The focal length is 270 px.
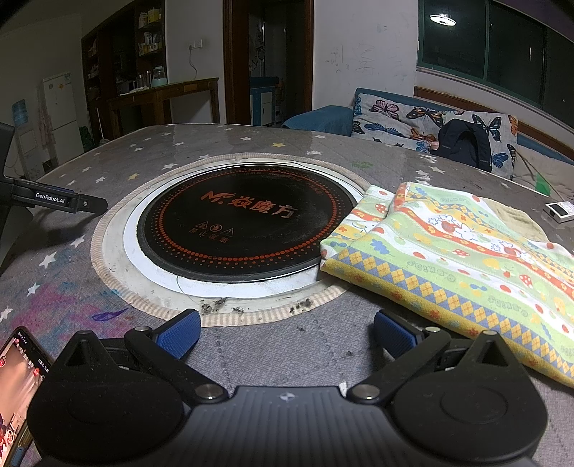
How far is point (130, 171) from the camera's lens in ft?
1.135

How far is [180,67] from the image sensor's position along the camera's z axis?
1.992 m

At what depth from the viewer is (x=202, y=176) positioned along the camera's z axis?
0.319 meters

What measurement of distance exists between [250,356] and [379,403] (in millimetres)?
87

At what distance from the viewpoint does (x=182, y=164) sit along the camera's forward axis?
351 millimetres

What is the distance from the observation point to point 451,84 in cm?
128.7

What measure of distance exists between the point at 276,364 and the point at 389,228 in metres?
0.116

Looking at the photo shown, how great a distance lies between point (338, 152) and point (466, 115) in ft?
4.622

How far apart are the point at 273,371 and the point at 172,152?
1.342ft

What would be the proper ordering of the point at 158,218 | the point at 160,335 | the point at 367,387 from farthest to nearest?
the point at 158,218
the point at 160,335
the point at 367,387

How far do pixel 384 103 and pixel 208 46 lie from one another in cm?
162.1

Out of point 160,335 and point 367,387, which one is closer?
point 367,387

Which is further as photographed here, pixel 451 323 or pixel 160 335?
pixel 451 323

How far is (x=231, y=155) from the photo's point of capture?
0.371m

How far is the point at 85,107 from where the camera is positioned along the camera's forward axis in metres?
2.750

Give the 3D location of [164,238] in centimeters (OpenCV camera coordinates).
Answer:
(-10.6, -1.0, 21.4)

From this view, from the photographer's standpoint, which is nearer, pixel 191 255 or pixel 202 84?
pixel 191 255

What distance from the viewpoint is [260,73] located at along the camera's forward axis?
312.5 cm

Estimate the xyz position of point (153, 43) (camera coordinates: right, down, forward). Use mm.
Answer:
(-1493, -2292, 2023)

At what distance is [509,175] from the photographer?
115.4 cm

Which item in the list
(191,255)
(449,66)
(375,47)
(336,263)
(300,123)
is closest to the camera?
(336,263)

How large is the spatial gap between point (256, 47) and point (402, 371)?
3.900 m

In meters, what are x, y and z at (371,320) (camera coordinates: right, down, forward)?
(0.048, 0.041, 0.145)
